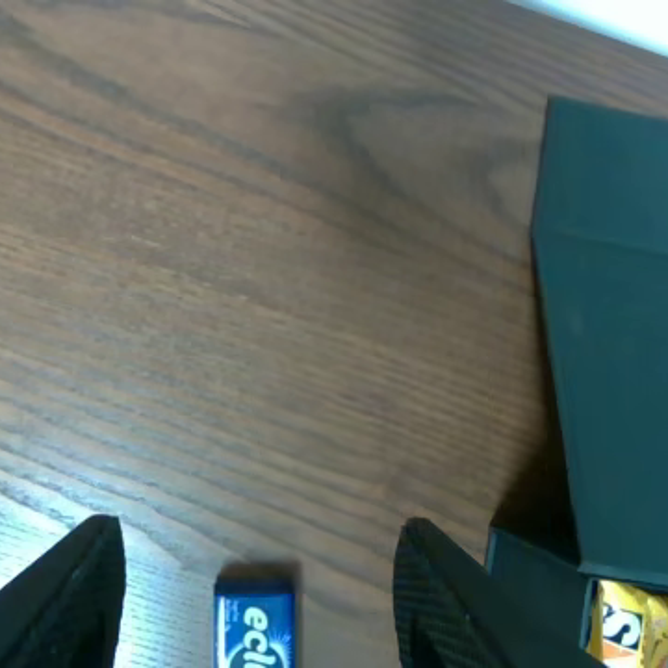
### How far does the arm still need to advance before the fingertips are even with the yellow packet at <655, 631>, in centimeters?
approximately 10.8 cm

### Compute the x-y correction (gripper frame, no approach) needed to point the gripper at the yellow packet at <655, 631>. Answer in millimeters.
176 mm to the right and 161 mm down

